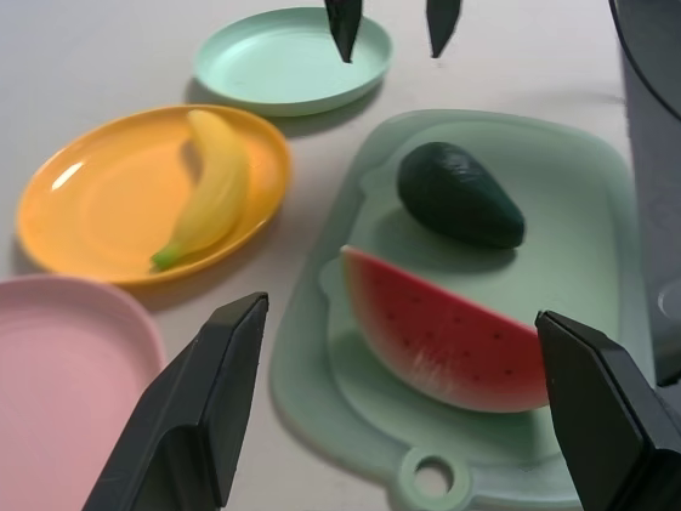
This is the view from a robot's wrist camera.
A guess about which side of the watermelon the yellow banana is on turned out correct. Which side was guessed, left or right?
Answer:
Left.
Is the watermelon's pixel x-coordinate less than half the image width?
Answer:
No.
Cutting the photo along a vertical line between the yellow banana and the avocado, which half, left or right, would the avocado end up in?
Answer:
Right.
Would taping a card over the right half of the image leave the pink plate near 69,351 mostly uncovered?
Answer:
Yes.
